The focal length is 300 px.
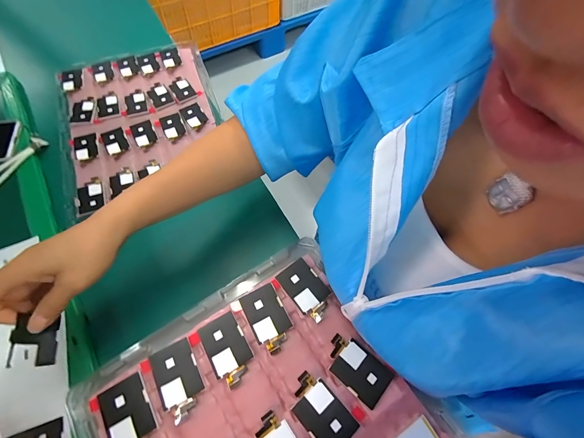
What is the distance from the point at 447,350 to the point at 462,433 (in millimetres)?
126

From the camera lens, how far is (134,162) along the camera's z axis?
0.460 metres

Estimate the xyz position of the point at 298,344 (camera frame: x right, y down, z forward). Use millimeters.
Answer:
(6, 115, 273)

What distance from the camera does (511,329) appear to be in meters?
0.150

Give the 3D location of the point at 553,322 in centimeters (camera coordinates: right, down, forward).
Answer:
(11.5, 4.5, 13.2)

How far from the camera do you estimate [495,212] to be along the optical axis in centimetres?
18.9

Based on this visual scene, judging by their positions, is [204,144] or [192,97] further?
[192,97]

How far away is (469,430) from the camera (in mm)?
252

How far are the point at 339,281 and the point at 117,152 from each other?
0.410m

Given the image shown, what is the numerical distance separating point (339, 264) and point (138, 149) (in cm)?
38.4

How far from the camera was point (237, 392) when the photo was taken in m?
0.256

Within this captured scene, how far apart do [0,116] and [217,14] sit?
1098 millimetres

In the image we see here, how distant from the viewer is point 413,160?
6.61 inches

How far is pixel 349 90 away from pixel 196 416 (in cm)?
29.1

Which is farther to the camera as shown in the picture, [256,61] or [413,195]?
[256,61]

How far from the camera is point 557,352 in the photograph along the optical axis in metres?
0.128

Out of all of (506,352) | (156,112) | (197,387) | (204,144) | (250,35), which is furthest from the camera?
(250,35)

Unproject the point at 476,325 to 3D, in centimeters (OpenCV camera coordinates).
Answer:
(10.5, 6.0, 16.9)

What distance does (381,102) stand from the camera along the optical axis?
204 millimetres

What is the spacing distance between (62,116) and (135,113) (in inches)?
4.56

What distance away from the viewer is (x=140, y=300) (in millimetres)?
412

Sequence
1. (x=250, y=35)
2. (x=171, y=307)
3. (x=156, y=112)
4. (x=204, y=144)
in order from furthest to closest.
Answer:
(x=250, y=35) > (x=156, y=112) > (x=171, y=307) > (x=204, y=144)
